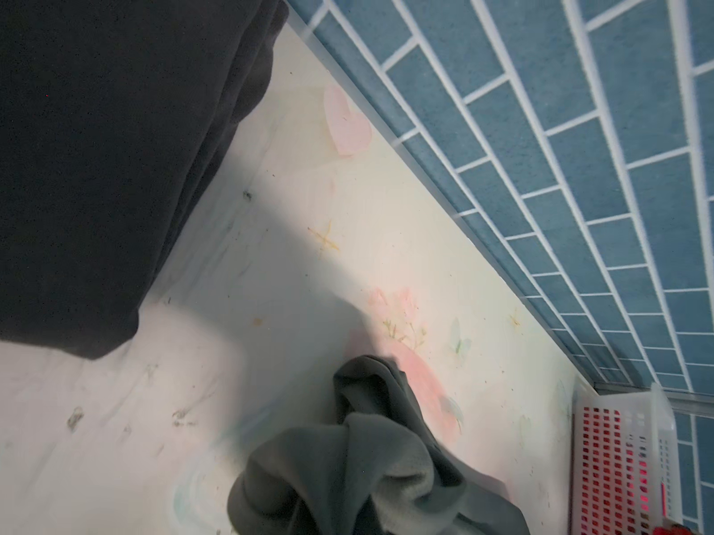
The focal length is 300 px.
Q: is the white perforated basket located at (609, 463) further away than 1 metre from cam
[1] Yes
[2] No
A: [2]
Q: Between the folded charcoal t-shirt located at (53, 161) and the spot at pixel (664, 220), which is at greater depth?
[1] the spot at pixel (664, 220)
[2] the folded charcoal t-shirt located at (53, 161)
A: [1]
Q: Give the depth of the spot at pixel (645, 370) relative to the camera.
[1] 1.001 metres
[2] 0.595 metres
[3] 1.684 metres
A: [2]
